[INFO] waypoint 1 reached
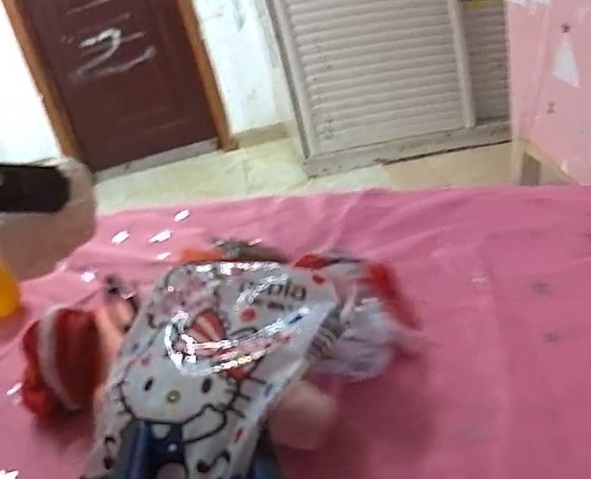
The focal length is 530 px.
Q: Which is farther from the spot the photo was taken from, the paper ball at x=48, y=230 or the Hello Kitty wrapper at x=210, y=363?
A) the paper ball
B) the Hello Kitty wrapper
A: A) the paper ball
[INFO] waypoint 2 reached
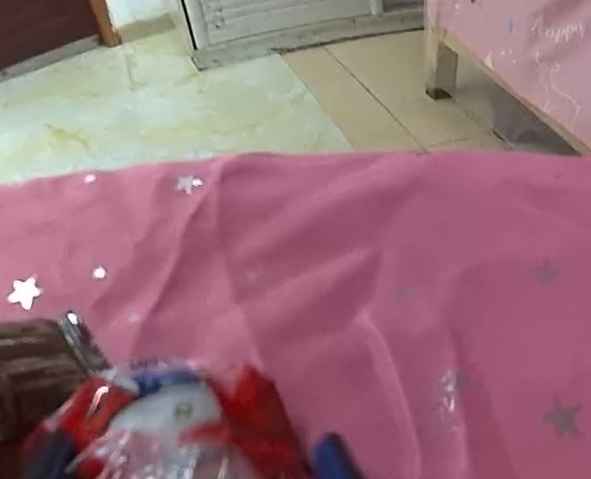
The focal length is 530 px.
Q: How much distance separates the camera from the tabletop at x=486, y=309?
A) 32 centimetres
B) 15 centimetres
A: B) 15 centimetres
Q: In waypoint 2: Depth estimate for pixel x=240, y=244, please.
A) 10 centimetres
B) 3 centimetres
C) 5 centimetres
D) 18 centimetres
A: D) 18 centimetres
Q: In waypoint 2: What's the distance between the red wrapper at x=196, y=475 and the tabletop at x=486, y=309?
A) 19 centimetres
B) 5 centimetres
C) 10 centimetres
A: C) 10 centimetres
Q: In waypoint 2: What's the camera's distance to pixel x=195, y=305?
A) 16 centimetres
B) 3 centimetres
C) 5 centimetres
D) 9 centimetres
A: A) 16 centimetres
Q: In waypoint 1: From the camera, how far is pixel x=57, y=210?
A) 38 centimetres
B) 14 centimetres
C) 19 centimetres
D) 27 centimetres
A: C) 19 centimetres
